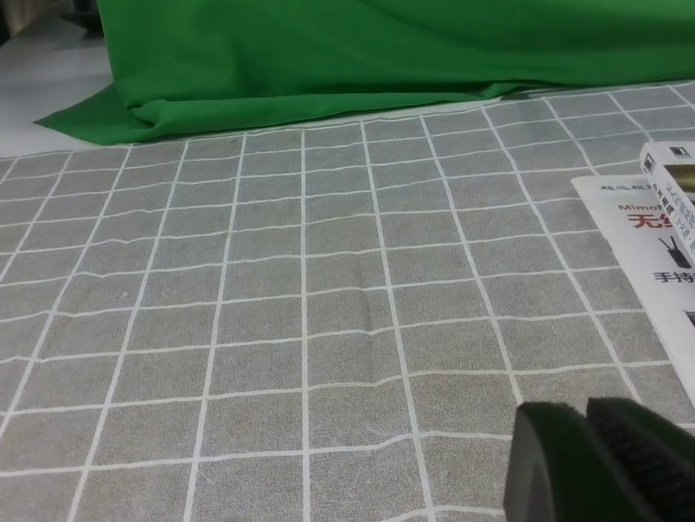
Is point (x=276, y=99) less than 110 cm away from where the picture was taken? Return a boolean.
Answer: True
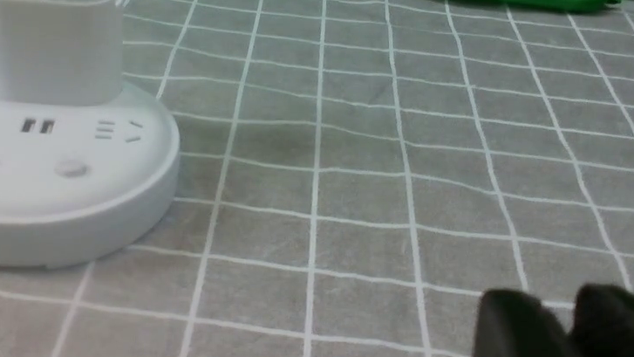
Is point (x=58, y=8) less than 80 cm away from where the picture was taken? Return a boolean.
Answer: True
